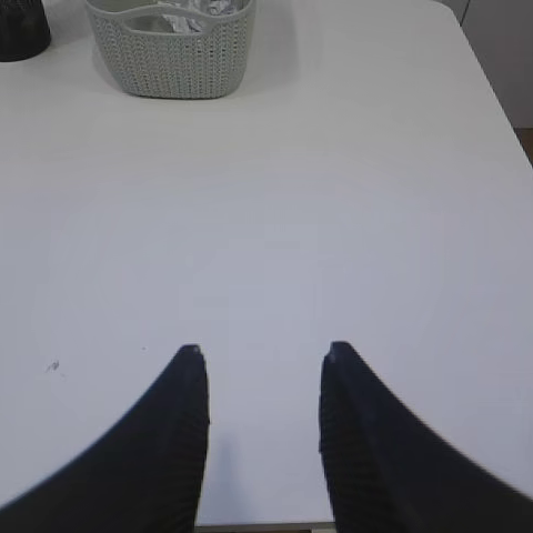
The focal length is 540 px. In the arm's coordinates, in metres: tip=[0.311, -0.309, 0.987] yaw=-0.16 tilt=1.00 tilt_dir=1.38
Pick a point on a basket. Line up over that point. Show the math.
Basket: pixel (173, 50)
Going straight down, the gripper lands at: (236, 506)
Offset right in the picture ≈ -0.060 m
Offset up in the picture ≈ 0.364 m
Picture right, in the arm's axes = (cos(yaw), sin(yaw)) = (cos(-0.16), sin(-0.16)) = (0.987, -0.159)
Picture up, in the arm's axes = (-sin(yaw), cos(yaw)) = (0.159, 0.987)
Move = offset right × picture right + offset up × picture up = -0.060 × (0.987, -0.159) + 0.364 × (0.159, 0.987) = (-0.001, 0.369) m
Target = tip + move = (0.311, -0.309) + (-0.001, 0.369) = (0.310, 0.060) m
Length of the move = √((-0.001)² + 0.369²) = 0.369 m
Lined up already (within 0.02 m)? 0.369 ≥ 0.02, so no
